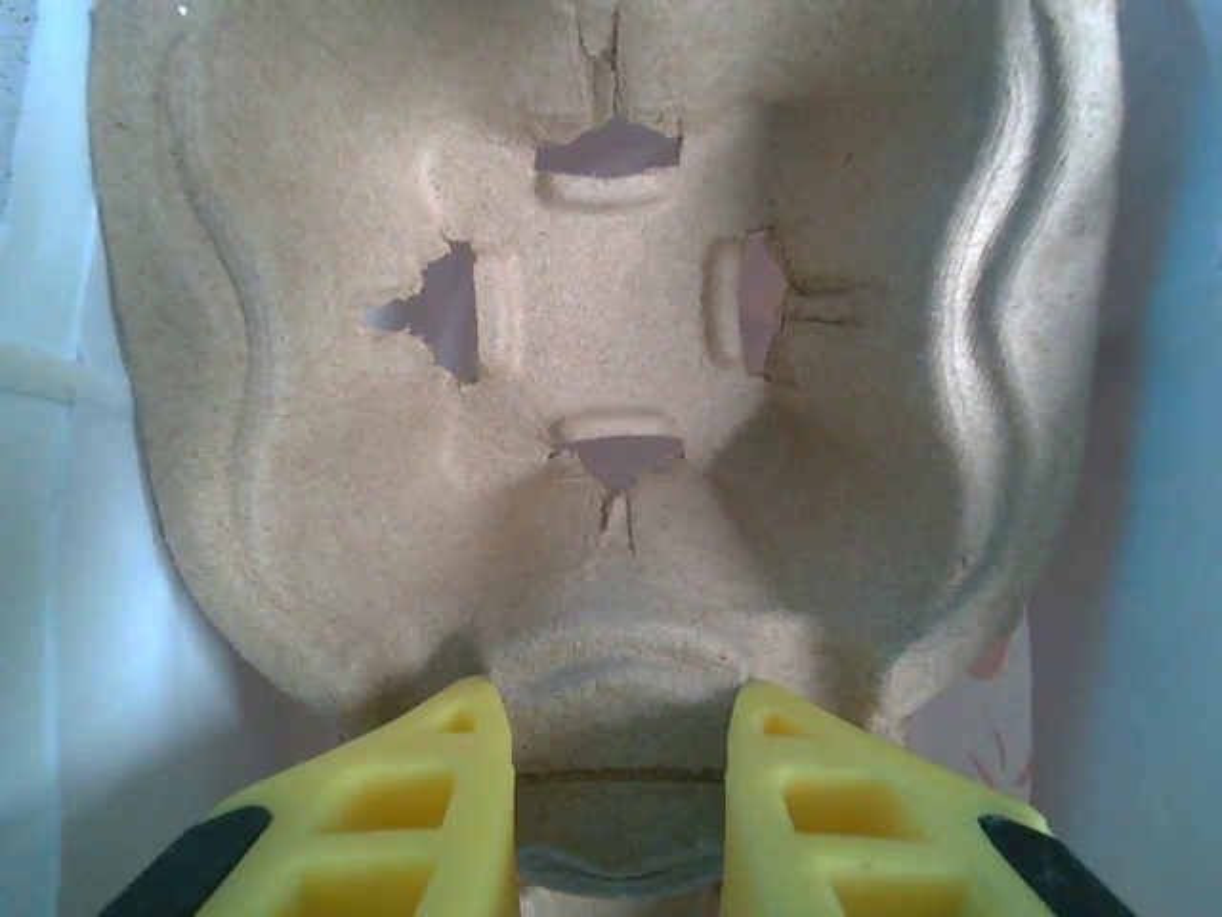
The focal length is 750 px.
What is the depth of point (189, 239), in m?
0.08
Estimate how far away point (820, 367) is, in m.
0.10
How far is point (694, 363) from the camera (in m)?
0.12
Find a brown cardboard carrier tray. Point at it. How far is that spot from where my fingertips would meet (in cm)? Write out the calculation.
Where the fingertips would meet: at (620, 730), depth ≈ 9.3 cm
Brown cardboard carrier tray: at (611, 287), depth ≈ 11.5 cm
Ahead = object depth - fingertip depth = 11.5 - 9.3 = 2.2 cm
Right of the fingertips ≈ -0.1 cm
Down from the fingertips ≈ -6.1 cm
Straight-line distance = √(ahead² + right² + down²) = √(2.2² + (-0.1)² + (-6.1)²) = 6.5 cm
